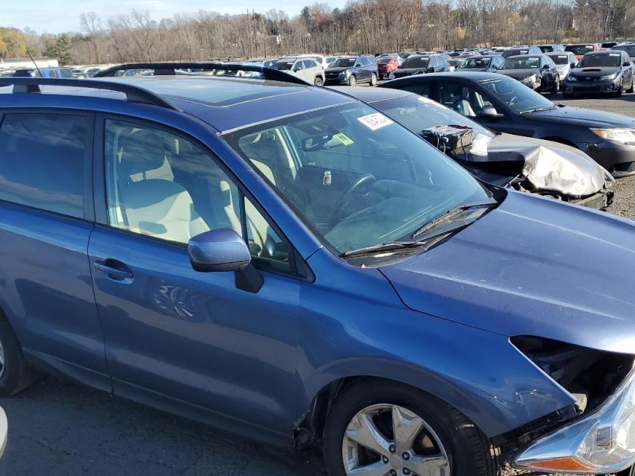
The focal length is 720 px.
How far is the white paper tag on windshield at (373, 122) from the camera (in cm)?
419.5
